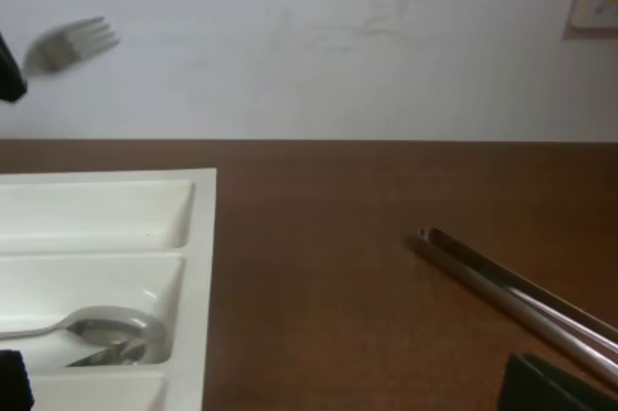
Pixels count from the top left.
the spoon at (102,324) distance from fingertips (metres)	0.262
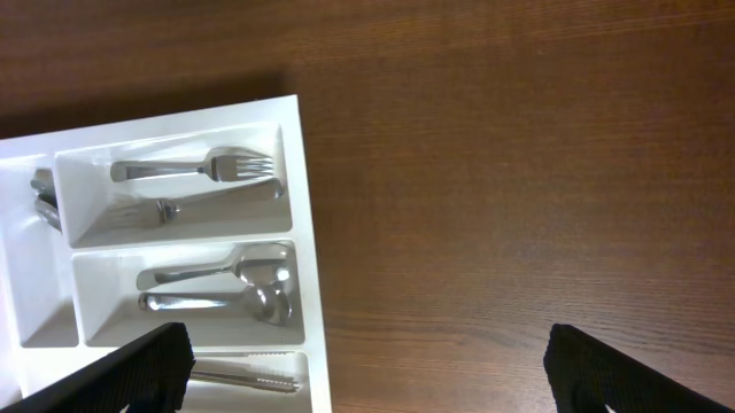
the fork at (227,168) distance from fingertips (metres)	0.326
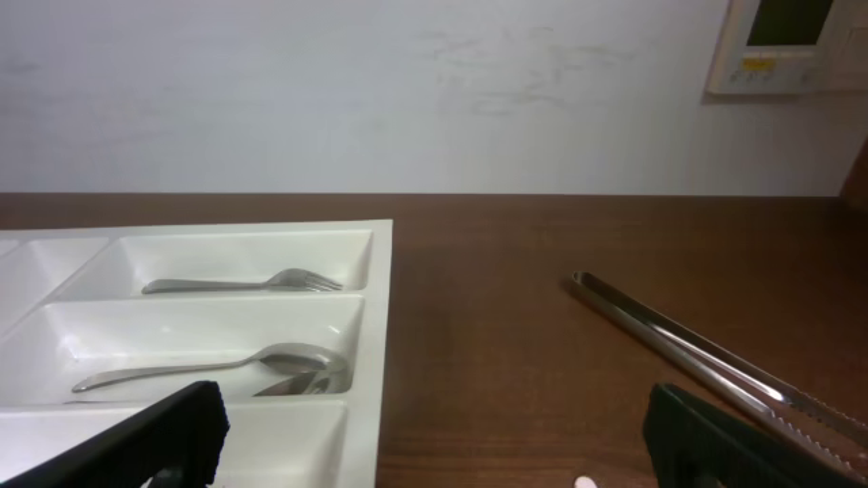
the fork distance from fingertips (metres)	0.354
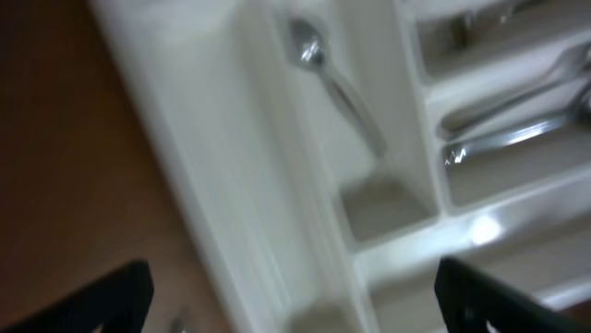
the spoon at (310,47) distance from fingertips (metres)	0.181
